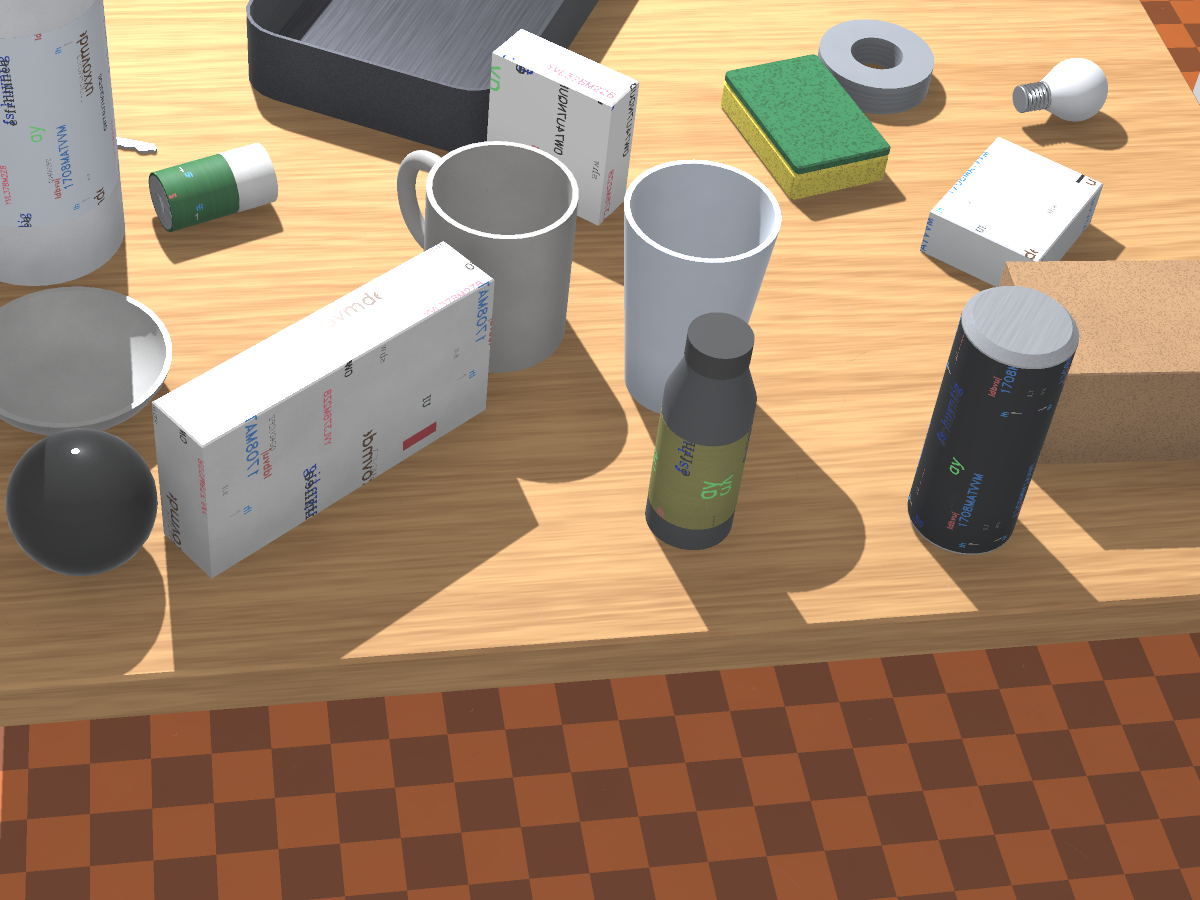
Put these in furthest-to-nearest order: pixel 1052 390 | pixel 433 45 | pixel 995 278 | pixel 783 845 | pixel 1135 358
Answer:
pixel 783 845 → pixel 433 45 → pixel 995 278 → pixel 1135 358 → pixel 1052 390

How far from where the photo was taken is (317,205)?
1.154 metres

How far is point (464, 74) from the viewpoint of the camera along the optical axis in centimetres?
124.3

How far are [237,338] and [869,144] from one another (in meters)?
0.377

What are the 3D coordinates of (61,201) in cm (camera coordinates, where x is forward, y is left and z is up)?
(105.7, 27.1, 12.5)

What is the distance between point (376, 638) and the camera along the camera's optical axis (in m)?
0.952

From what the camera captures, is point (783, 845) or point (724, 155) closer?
point (724, 155)

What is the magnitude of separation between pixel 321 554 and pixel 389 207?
0.832ft

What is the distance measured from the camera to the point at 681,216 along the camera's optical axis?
1045 mm

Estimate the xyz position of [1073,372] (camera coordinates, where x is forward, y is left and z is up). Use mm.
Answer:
(1020, -230, 38)

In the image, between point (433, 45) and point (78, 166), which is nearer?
point (78, 166)

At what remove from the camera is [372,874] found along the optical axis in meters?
1.610

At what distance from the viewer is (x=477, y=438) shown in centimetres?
104.3

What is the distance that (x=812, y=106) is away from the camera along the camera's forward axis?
1214 mm

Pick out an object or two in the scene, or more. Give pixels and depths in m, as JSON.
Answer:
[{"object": "mug", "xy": [502, 206], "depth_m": 1.090}, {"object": "bulb", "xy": [1065, 91], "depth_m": 1.243}]

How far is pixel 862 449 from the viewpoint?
1.062m

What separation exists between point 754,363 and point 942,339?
0.106 meters

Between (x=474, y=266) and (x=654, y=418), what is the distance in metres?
0.130
